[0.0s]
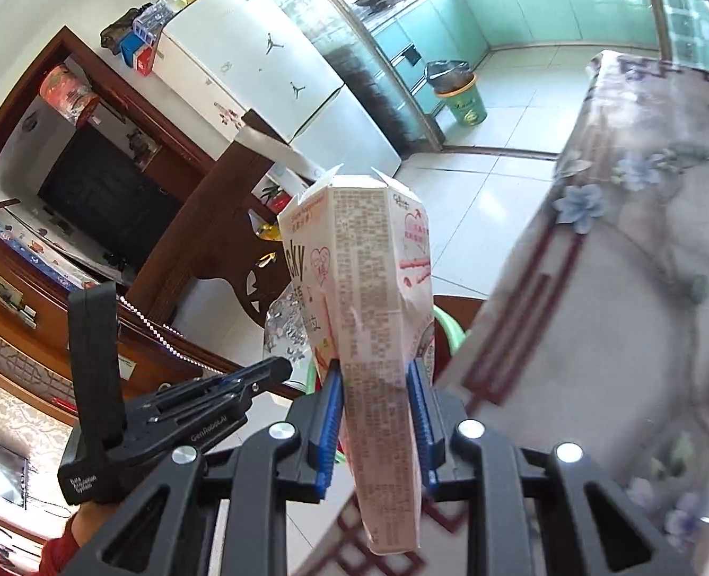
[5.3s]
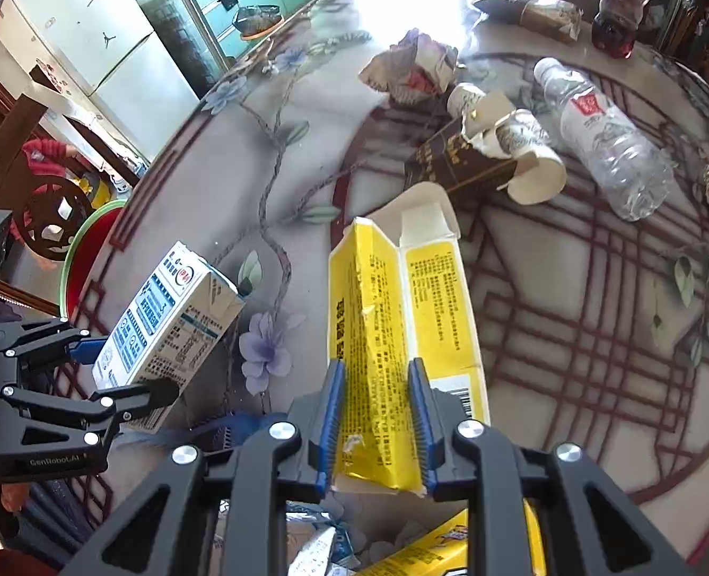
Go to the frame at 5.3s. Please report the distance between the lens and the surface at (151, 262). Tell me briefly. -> 25.2 cm, roughly.
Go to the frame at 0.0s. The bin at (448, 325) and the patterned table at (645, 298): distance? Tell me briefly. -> About 23.4 cm, straight-line.
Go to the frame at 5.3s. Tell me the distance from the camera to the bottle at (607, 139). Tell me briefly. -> Looks like 15.1 cm.
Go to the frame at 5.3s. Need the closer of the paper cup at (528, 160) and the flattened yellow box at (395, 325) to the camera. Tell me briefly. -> The flattened yellow box, I think.
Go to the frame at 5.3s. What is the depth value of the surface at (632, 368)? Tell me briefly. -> Depth: 15.0 cm.
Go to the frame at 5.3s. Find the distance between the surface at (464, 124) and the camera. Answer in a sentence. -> The surface at (464, 124) sits about 17.2 cm away.
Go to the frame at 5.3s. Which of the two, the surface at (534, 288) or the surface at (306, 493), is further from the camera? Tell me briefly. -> The surface at (534, 288).
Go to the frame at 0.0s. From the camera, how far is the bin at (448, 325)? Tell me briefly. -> Roughly 38.4 cm.
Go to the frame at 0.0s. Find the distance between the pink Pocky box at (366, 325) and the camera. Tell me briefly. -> Looks like 11.0 cm.
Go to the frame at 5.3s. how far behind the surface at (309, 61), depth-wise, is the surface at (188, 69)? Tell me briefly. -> Looks like 111.1 cm.
